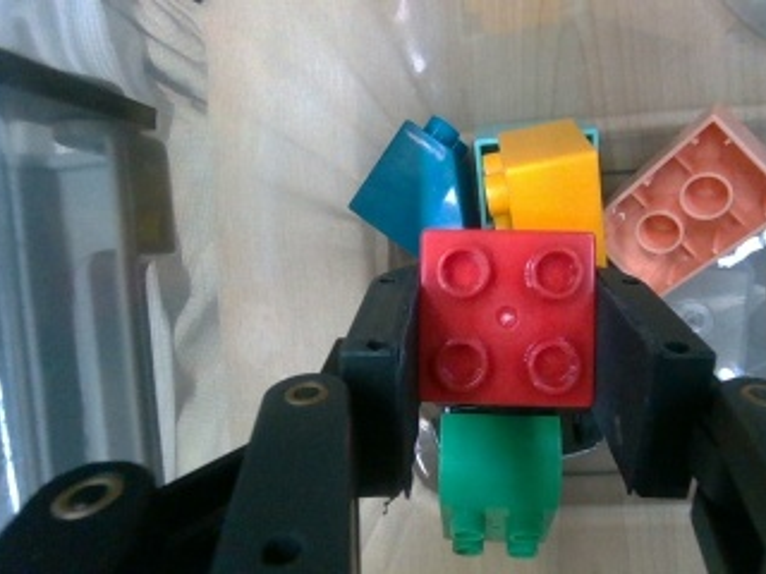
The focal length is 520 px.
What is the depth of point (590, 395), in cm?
9.5
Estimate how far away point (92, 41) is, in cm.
18.0
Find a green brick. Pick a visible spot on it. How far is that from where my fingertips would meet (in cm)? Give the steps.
Where the fingertips would meet: at (492, 316), depth ≈ 11.2 cm
Green brick: at (499, 486), depth ≈ 13.2 cm
Forward = object depth - fingertip depth = 13.2 - 11.2 = 2.0 cm
Right of the fingertips ≈ 0.3 cm
Down from the fingertips ≈ 4.4 cm
Total distance = sqrt(forward^2 + right^2 + down^2) = sqrt(2.0^2 + 0.3^2 + 4.4^2) = 4.8 cm
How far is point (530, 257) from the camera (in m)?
0.093
